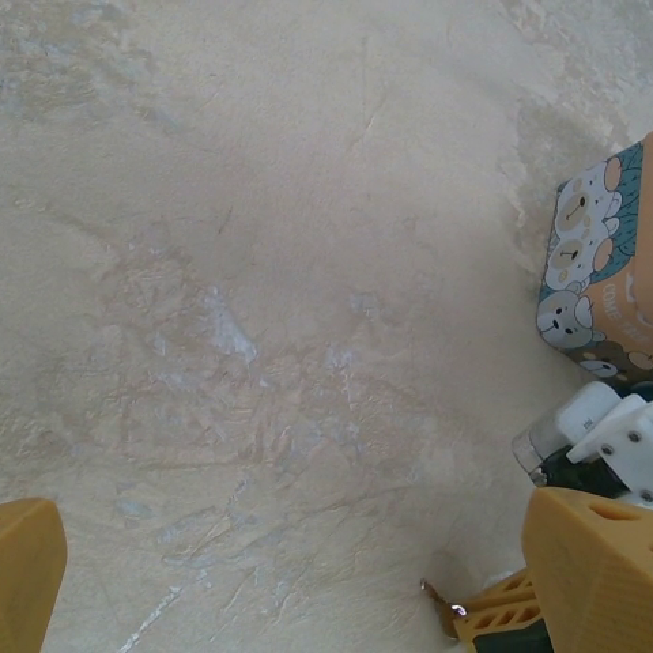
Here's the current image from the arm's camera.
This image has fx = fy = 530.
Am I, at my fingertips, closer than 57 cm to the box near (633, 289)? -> yes
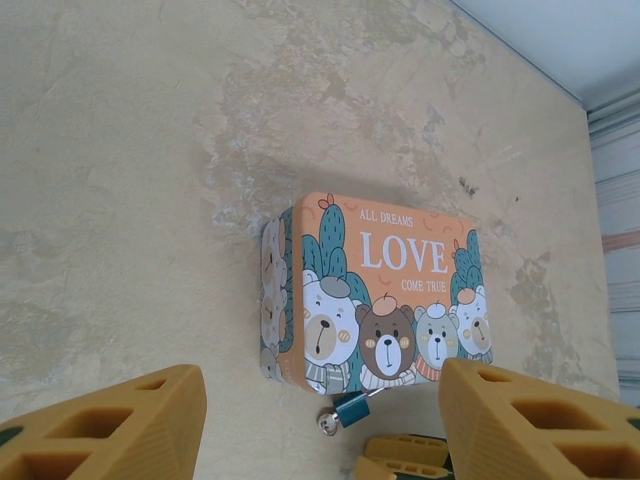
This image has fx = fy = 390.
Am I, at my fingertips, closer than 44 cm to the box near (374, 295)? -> yes
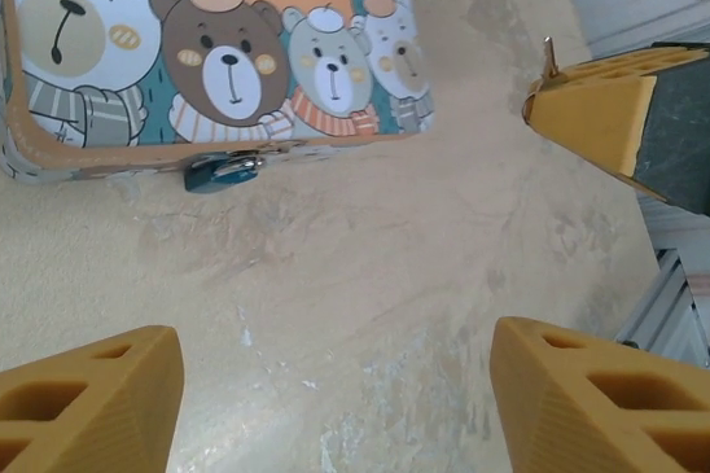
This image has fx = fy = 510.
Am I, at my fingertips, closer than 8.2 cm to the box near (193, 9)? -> no
